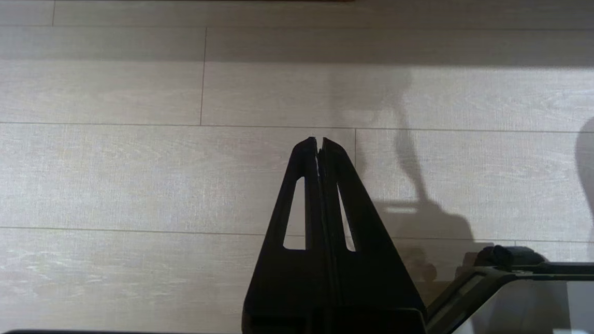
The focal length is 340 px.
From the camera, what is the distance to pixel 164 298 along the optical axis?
0.592 metres

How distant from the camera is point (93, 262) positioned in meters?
0.599

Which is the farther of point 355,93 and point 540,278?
point 355,93

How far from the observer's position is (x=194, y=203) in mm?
609

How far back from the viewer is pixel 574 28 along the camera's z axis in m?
0.633

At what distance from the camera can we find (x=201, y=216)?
60.6cm

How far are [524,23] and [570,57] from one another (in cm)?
10.5

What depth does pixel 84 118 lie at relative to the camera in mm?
625

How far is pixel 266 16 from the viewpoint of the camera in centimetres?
64.2

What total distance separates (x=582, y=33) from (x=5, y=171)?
1.111m

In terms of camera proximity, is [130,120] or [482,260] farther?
[130,120]

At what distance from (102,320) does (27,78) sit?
48.0cm

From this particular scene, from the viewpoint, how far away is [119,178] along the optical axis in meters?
0.614

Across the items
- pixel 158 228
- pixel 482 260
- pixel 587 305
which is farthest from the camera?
pixel 158 228

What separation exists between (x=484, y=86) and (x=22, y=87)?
2.883ft

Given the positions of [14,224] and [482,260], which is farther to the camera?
[14,224]

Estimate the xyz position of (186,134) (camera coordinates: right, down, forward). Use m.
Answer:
(-0.206, -0.060, 0.621)

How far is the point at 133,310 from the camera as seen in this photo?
0.590 meters

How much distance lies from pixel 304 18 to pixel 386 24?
15.6 cm

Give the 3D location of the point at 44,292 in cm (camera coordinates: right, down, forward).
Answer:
(-45.7, 22.7, 59.4)

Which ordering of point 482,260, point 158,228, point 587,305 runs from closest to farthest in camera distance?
1. point 587,305
2. point 482,260
3. point 158,228

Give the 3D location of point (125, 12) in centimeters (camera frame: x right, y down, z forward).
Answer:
(-33.6, -30.3, 64.4)

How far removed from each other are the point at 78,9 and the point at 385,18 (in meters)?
0.599
